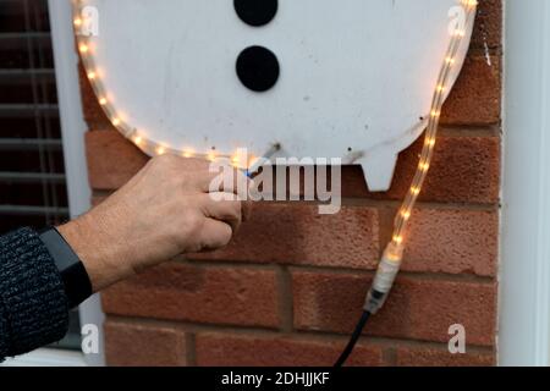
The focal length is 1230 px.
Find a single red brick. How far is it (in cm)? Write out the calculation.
Location: (400, 308)
Opposite edges: (295, 298), (495, 313)
Apparent span = sqrt((495 - 295)^2 + (313 - 298)^2) = 201 px
Real span ≈ 20.7 cm
Depth = focal length * real span / apparent span = 1230 * 20.7 / 201 = 126.7 cm
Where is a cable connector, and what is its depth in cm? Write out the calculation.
Location: (384, 277)
Opposite edges: (370, 313), (397, 244)
Apparent span = sqrt((397 - 370)^2 + (313 - 244)^2) = 74 px
Real span ≈ 7.4 cm
Depth = focal length * real span / apparent span = 1230 * 7.4 / 74 = 123.0 cm
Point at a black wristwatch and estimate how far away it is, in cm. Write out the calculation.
Location: (67, 266)
Opposite edges: (49, 229), (83, 299)
Apparent span = sqrt((83 - 49)^2 + (299 - 229)^2) = 78 px
Real span ≈ 7.0 cm
Depth = focal length * real span / apparent span = 1230 * 7.0 / 78 = 110.4 cm
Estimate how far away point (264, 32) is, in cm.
122.8
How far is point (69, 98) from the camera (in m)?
1.38
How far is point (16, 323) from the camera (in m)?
1.08
